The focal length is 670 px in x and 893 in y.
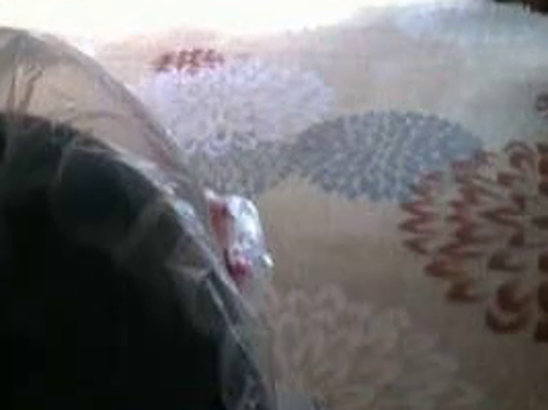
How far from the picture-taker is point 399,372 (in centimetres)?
78.0

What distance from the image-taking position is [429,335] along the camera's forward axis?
83.2 cm

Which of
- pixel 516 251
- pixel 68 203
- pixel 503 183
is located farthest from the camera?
pixel 503 183

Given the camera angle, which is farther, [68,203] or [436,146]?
[436,146]

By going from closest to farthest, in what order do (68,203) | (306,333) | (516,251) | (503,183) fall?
(68,203) < (306,333) < (516,251) < (503,183)

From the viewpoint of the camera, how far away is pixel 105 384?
0.211 m

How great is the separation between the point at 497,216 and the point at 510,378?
330mm

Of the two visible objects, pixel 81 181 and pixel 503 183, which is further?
pixel 503 183

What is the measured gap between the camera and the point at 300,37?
1969 mm

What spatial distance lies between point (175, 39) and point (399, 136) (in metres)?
0.945

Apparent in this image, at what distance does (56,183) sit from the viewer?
0.195 meters

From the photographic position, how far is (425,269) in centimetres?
94.9

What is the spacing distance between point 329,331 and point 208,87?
2.965 ft

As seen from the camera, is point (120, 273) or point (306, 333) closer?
point (120, 273)

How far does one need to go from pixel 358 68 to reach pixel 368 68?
0.082 feet

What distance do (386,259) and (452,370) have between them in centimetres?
21.5

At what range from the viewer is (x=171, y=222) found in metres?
0.205

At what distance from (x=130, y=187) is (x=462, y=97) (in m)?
1.356

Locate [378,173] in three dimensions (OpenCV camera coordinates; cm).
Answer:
(18.0, -4.3, 120.1)

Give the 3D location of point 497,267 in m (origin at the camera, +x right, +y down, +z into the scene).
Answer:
(0.300, 0.063, 0.939)

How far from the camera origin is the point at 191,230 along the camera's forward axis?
0.693 ft

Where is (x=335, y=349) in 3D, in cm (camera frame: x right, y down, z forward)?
(7.2, 13.1, 82.1)

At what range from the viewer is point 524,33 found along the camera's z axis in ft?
6.028
